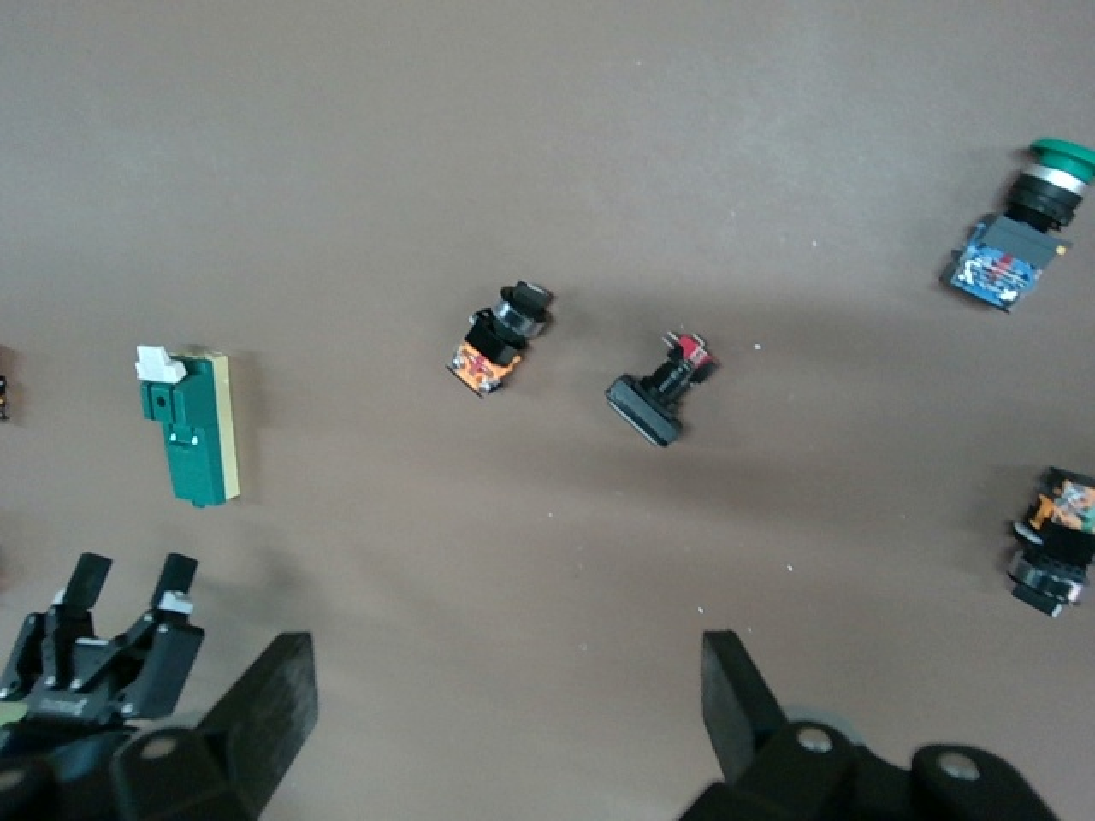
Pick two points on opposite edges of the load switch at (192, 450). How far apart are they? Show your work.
Real size ≈ 12.6 cm
Opposite edges: (181, 353), (199, 506)
Size in the image = √((199 - 181)² + (506 - 353)²) = 154 px
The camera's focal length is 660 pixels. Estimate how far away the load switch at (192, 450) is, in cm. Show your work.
Depth = focal length · real size / size in the image = 660 · 12.6 / 154 = 54.0 cm
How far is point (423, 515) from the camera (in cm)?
50.8
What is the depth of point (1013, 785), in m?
0.092
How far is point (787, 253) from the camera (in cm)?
38.4
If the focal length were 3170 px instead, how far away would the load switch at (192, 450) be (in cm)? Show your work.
Depth = focal length · real size / size in the image = 3170 · 12.6 / 154 = 259.4 cm
